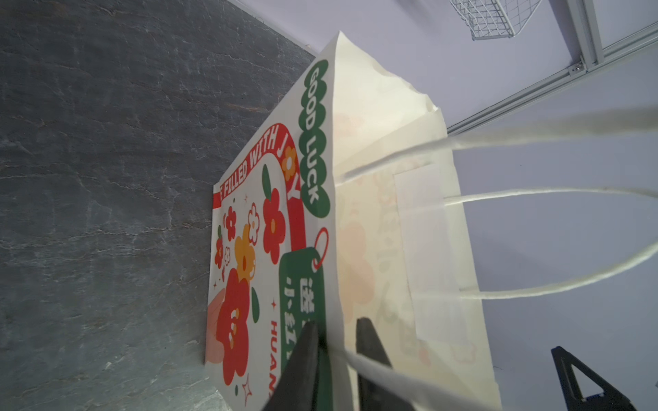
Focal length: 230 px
- depth offset the point at (x=82, y=92) relative to the point at (x=452, y=313): 4 inches.
- distance from camera to the point at (x=248, y=151): 9 inches.
- d(the point at (x=360, y=66), the point at (x=82, y=92)): 13 inches.
- nearer to lens (the point at (x=180, y=60) / the point at (x=360, y=66)): The point at (x=360, y=66).
- camera depth of the point at (x=195, y=73): 13 inches.
- depth to the point at (x=150, y=105): 12 inches.
- distance from the point at (x=248, y=151) to the point at (x=180, y=60): 9 inches.
- distance from the point at (x=452, y=313) to the point at (x=195, y=73): 17 inches.
